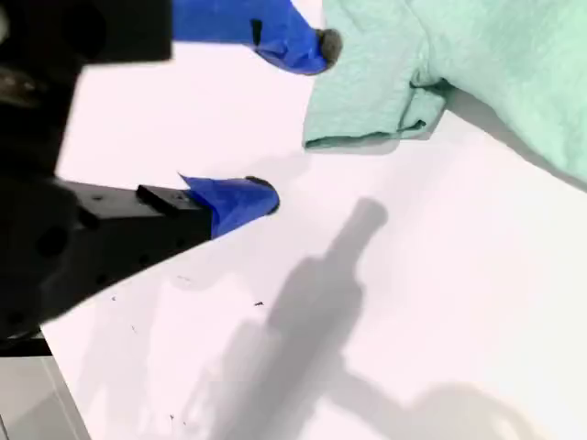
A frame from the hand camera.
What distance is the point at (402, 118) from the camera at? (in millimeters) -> 138
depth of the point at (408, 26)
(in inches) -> 5.4
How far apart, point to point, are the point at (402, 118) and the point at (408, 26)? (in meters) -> 0.036
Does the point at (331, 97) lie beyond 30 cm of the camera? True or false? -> False
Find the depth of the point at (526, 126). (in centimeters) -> 11.4
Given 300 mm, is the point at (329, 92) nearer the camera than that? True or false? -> True
